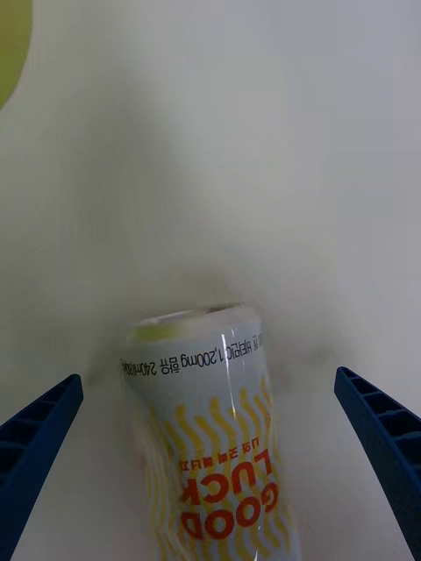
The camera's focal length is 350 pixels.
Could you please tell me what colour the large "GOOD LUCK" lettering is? Red
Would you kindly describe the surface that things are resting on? They are on a plain, smooth, whitish-grey surface.
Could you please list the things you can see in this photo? I can see a small labelled bottle, part of a yellow-green object in the top left corner, and two gripper fingers at the edges.
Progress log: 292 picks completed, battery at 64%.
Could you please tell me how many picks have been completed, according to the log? According to the log, 292 picks have been completed.
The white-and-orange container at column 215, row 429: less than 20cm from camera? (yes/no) yes
